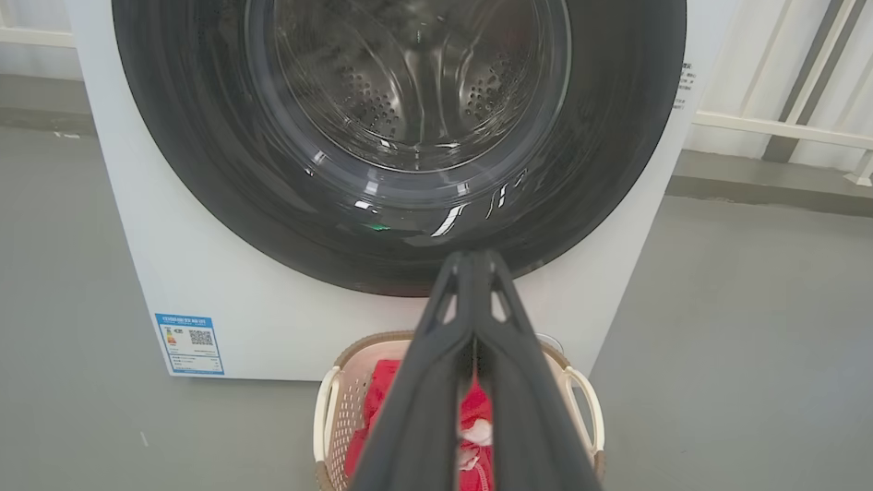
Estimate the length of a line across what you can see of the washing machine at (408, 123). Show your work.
True span ~ 57.8 cm
Opposite edges: (96, 123), (688, 123)
Span in the image = 688 - 96 = 592 px
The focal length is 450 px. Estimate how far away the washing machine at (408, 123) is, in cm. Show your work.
Depth = focal length * true span / span in the image = 450 * 57.8 / 592 = 43.9 cm
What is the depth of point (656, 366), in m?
0.72
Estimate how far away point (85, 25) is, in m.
0.36
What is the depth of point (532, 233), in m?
0.46
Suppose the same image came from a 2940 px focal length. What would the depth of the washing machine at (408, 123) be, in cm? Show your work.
Depth = focal length * true span / span in the image = 2940 * 57.8 / 592 = 287.0 cm
